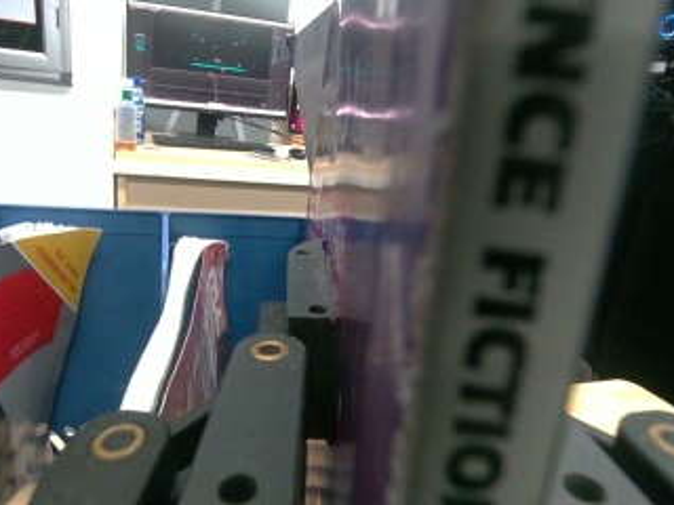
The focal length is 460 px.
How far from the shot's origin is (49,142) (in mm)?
1186

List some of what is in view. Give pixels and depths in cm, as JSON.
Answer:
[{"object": "monitor", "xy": [209, 53], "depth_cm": 165.7}]

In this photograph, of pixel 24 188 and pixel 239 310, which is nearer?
pixel 239 310

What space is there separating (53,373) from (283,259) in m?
0.141

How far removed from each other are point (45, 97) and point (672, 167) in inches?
72.29

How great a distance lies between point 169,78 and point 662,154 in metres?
1.655

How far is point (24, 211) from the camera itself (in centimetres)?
21.2

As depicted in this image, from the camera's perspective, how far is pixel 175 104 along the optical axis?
1678 mm

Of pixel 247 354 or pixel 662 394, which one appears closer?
pixel 247 354

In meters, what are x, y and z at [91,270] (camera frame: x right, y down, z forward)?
(-0.131, 0.010, 0.233)

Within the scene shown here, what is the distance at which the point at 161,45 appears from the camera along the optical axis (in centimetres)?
159.6

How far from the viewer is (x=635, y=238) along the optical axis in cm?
158.4

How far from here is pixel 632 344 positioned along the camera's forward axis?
158.6cm

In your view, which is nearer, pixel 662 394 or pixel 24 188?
pixel 24 188

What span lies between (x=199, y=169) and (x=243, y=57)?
1.979 feet

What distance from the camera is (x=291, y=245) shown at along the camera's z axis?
0.898 ft

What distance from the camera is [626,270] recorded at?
1611 millimetres

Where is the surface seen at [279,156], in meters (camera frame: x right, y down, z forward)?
(-0.210, -0.340, 1.611)
